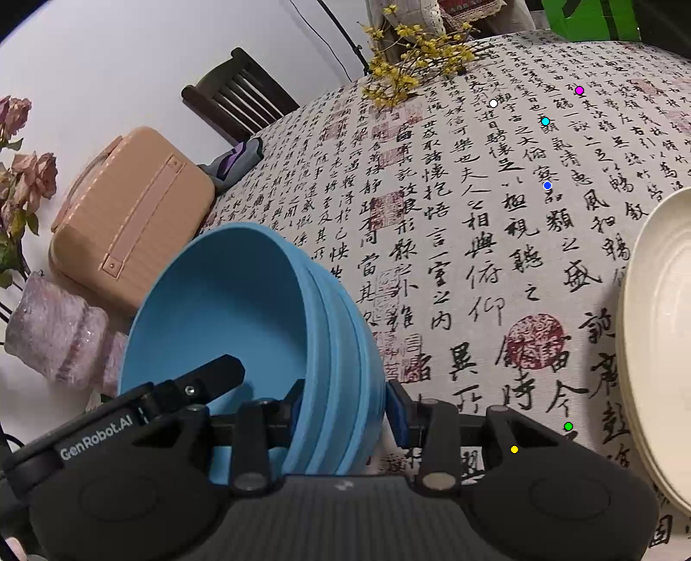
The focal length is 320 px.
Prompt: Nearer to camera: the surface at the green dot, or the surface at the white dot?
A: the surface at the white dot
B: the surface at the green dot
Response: B

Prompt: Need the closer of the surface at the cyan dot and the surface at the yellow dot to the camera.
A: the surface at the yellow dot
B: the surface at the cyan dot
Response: A

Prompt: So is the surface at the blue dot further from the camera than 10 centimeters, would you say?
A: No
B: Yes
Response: B

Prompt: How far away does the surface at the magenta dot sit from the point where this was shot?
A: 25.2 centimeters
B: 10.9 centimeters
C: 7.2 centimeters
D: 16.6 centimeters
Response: A

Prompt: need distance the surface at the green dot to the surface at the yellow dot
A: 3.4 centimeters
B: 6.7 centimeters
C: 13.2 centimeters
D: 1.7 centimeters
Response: C

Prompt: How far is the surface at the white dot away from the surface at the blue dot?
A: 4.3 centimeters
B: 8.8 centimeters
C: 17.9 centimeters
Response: C

